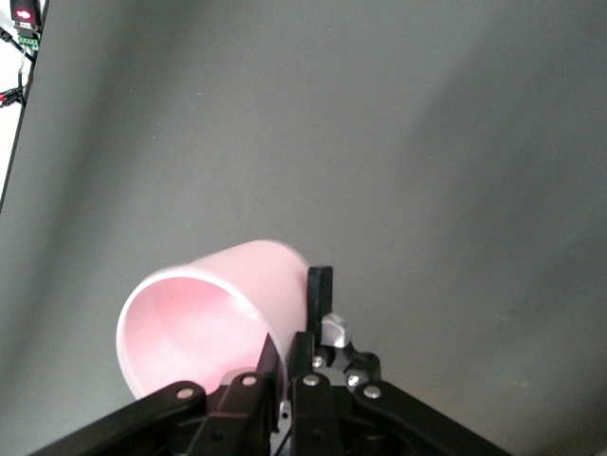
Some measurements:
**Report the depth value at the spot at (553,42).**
466 mm.

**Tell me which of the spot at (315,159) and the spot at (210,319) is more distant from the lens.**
The spot at (315,159).

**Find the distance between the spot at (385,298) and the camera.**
625 mm.

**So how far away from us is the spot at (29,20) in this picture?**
531 mm.

